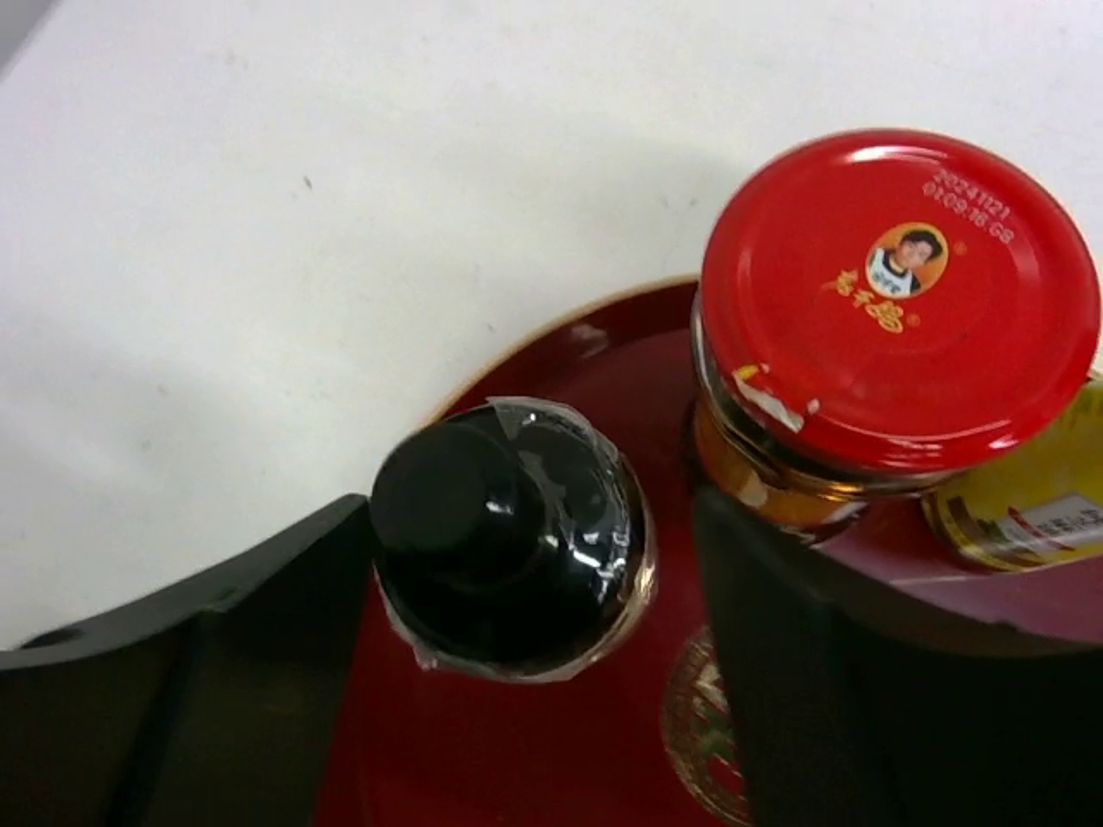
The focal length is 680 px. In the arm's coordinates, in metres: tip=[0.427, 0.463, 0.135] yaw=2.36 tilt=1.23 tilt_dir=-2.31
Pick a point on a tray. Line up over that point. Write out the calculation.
Tray: at (626, 745)
Where the gripper would land: (531, 507)
Offset right in the picture ≈ 0.013 m
Offset up in the picture ≈ -0.057 m
Picture right, in the arm's axes = (cos(yaw), sin(yaw)) = (cos(2.36), sin(2.36)) = (-0.710, 0.704)
Picture up, in the arm's axes = (-sin(yaw), cos(yaw)) = (-0.704, -0.710)
Move = offset right * picture right + offset up * picture up = 0.013 * (-0.710, 0.704) + (-0.057) * (-0.704, -0.710) = (0.031, 0.050) m
Target = tip + move = (0.427, 0.463) + (0.031, 0.050) = (0.458, 0.513) m
Length of the move = sqrt(0.031^2 + 0.050^2) = 0.059 m
Lined up already (within 0.02 m)? 0.059 >= 0.02, so no
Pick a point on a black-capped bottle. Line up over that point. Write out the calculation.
Black-capped bottle: at (514, 567)
Where the gripper would land: (531, 507)
Offset right in the picture ≈ 0.002 m
Offset up in the picture ≈ -0.016 m
Picture right, in the arm's axes = (cos(yaw), sin(yaw)) = (cos(2.36), sin(2.36)) = (-0.710, 0.704)
Picture up, in the arm's axes = (-sin(yaw), cos(yaw)) = (-0.704, -0.710)
Move = offset right * picture right + offset up * picture up = 0.002 * (-0.710, 0.704) + (-0.016) * (-0.704, -0.710) = (0.010, 0.013) m
Target = tip + move = (0.427, 0.463) + (0.010, 0.013) = (0.437, 0.476) m
Length of the move = sqrt(0.010^2 + 0.013^2) = 0.016 m
Lined up already (within 0.02 m)? 0.016 < 0.02, so yes
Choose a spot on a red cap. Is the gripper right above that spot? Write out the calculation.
Red cap: at (902, 292)
Where the gripper would land: (531, 507)
Offset right in the picture ≈ 0.071 m
Offset up in the picture ≈ 0.025 m
Picture right, in the arm's axes = (cos(yaw), sin(yaw)) = (cos(2.36), sin(2.36)) = (-0.710, 0.704)
Picture up, in the arm's axes = (-sin(yaw), cos(yaw)) = (-0.704, -0.710)
Move = offset right * picture right + offset up * picture up = 0.071 * (-0.710, 0.704) + 0.025 * (-0.704, -0.710) = (-0.068, 0.032) m
Target = tip + move = (0.427, 0.463) + (-0.068, 0.032) = (0.359, 0.495) m
Length of the move = sqrt((-0.068)^2 + 0.032^2) = 0.075 m
Lined up (within 0.02 m)? 0.075 >= 0.02, so no
